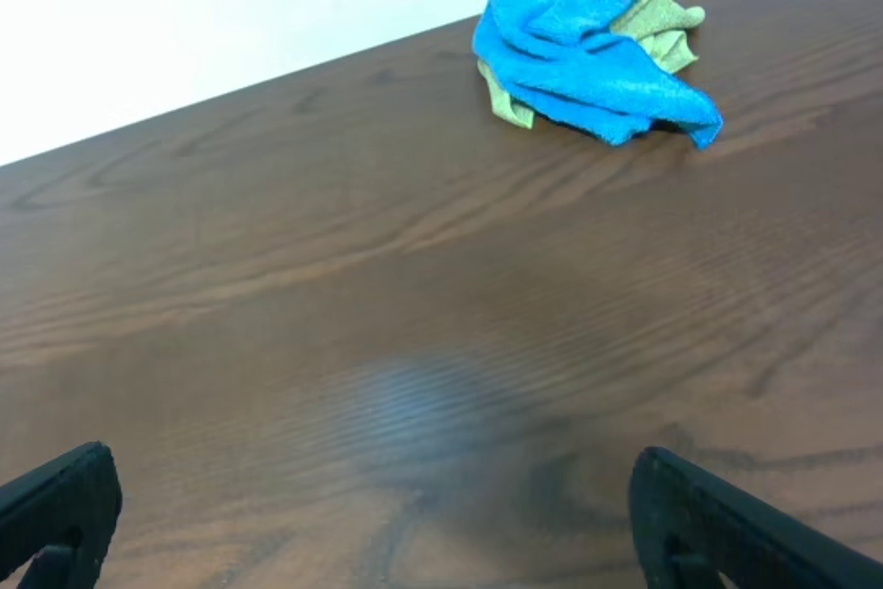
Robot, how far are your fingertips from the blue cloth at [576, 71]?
0.431 meters
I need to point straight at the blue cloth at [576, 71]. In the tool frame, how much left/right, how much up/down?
0.167 meters right; 0.057 meters up
